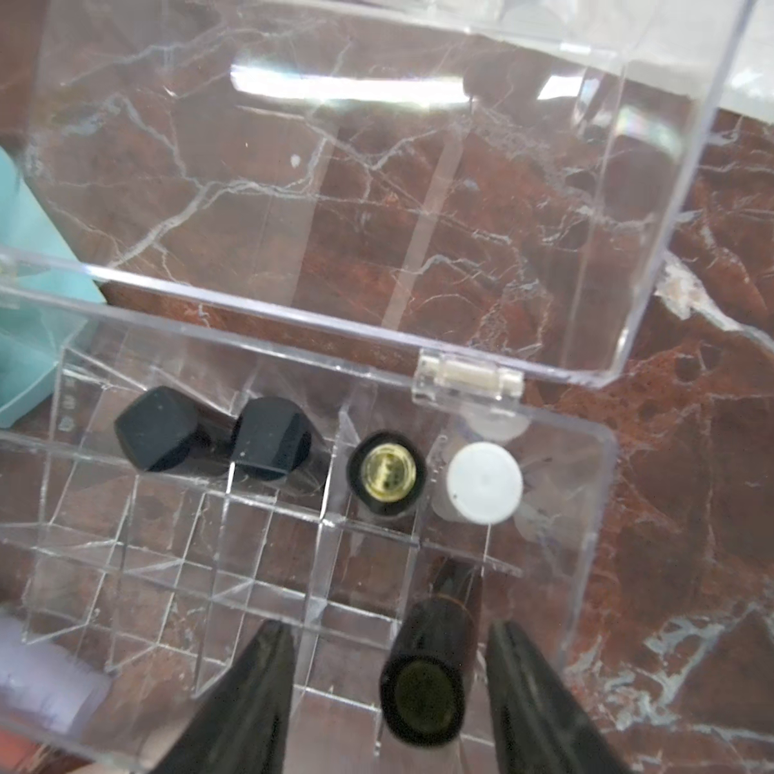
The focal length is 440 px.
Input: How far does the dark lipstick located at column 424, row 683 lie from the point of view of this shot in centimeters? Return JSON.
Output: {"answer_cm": 9.1}
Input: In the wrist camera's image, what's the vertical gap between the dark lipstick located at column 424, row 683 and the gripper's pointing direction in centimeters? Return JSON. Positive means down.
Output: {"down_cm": 0.4}
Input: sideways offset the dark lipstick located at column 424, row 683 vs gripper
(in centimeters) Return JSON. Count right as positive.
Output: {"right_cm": 0.7}
